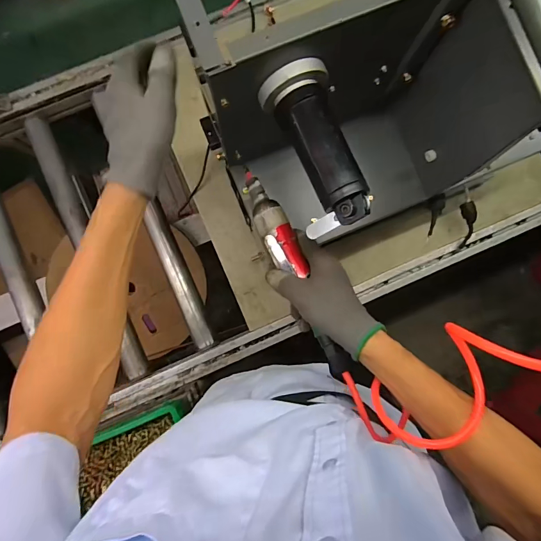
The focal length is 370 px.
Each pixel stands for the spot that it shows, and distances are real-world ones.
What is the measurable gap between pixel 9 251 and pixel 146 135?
23.00 inches

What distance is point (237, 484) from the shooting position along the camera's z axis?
0.282 metres

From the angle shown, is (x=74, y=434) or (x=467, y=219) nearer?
(x=74, y=434)

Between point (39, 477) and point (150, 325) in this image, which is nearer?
point (39, 477)

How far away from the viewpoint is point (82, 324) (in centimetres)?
34.4

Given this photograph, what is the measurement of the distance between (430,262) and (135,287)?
0.700 meters

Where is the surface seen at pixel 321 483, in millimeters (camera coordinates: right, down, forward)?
(36, 150, 266)

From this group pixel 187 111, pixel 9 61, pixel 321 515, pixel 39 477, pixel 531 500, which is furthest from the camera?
pixel 9 61

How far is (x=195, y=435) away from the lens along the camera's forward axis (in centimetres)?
36.3

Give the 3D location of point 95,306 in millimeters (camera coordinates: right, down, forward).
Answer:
(-167, 34, 351)

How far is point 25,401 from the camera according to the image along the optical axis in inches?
12.51

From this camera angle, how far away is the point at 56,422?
0.325 meters

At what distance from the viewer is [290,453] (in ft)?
1.057

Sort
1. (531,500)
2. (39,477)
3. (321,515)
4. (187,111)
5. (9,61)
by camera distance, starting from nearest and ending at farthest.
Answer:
(321,515) < (39,477) < (531,500) < (187,111) < (9,61)

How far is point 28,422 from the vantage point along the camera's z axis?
12.28 inches

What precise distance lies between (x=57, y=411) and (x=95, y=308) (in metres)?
0.093

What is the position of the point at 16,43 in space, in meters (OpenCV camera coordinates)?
(-0.556, -0.500, 0.779)

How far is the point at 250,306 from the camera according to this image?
0.734 metres

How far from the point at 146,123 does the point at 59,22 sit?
71.0 centimetres

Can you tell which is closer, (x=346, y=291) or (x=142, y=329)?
(x=346, y=291)

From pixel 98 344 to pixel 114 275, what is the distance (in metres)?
0.067

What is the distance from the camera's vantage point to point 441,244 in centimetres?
75.2
